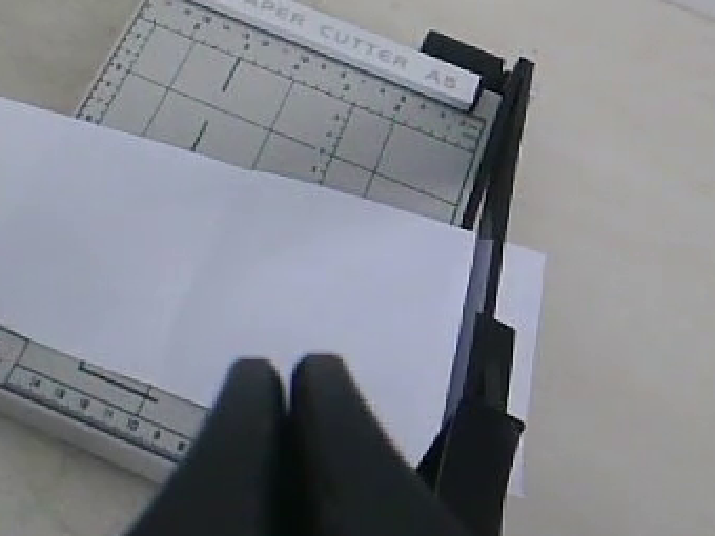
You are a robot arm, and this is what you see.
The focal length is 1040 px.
**What's the distance to the point at [697, 480] from the camera position? Tell me briefly.**
From the lens, the point at [697, 480] is about 48.4cm away.

**How do the point at [676, 104] and the point at [3, 93] compare, which is closer to the camera? Use a full sentence.**
Of the point at [676, 104] and the point at [3, 93], the lower depth value goes to the point at [3, 93].

**How far is the point at [425, 404] from where the picture was taken? Use a full sentence.**
The distance between the lens and the point at [425, 404] is 43.1cm.

**distance from the point at [600, 280] to the point at [570, 83]? Tell me briefly.**
The point at [600, 280] and the point at [570, 83] are 11.4cm apart.

**I need the actual distance from the point at [3, 93] to the point at [697, 480], not the on-screen one. Use a full sentence.**
The distance separating the point at [3, 93] and the point at [697, 480] is roughly 36.2cm.

**Distance of the point at [570, 83] from the lens? Use a full sentence.**
The range from the camera to the point at [570, 83] is 56.1cm.

**Guess how far the point at [600, 280] is from the lens. Tell me briefly.**
Measured from the camera, the point at [600, 280] is 51.4cm away.

